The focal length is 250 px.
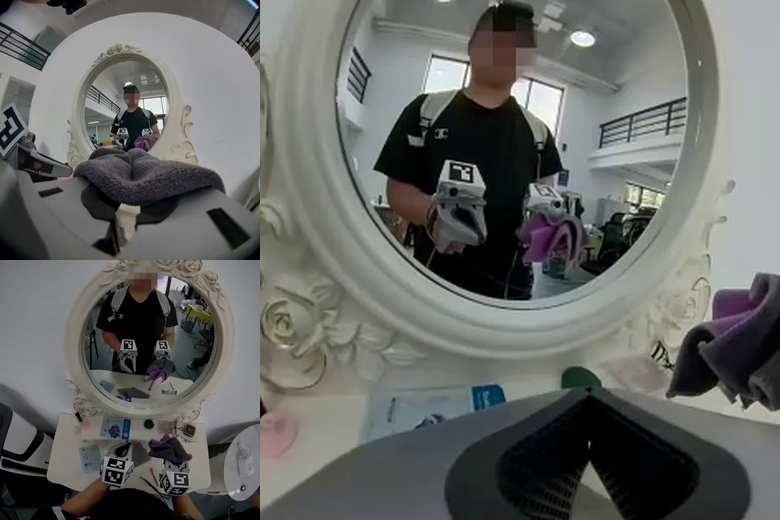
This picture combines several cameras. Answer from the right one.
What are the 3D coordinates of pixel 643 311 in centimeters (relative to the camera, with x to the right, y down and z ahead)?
(17.6, 7.5, 32.4)

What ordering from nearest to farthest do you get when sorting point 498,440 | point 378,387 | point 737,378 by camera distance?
point 498,440 < point 737,378 < point 378,387

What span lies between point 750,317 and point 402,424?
304 millimetres

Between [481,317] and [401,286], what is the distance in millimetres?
84

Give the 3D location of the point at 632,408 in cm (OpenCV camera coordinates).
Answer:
(3.8, 5.5, 7.5)

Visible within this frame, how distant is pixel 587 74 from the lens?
14.249 feet

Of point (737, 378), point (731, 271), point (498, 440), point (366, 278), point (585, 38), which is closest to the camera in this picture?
point (498, 440)

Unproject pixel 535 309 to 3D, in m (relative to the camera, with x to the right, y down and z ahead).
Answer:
(0.017, 0.060, 0.298)

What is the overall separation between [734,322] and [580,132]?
594.7 centimetres

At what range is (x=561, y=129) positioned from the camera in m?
5.146

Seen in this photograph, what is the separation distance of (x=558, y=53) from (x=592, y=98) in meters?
1.245

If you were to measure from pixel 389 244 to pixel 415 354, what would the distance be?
0.112m

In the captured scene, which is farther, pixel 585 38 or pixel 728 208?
pixel 585 38

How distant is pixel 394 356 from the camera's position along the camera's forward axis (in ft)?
0.822

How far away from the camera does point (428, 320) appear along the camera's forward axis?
0.236m

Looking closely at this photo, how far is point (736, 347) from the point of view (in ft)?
0.327

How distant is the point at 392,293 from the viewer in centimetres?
22.2

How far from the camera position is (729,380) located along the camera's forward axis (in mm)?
102

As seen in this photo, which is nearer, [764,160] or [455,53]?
[764,160]

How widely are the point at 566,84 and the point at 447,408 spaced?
245.22 inches

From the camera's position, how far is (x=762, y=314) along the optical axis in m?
0.094

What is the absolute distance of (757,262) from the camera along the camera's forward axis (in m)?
0.385

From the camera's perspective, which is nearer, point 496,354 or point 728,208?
point 496,354
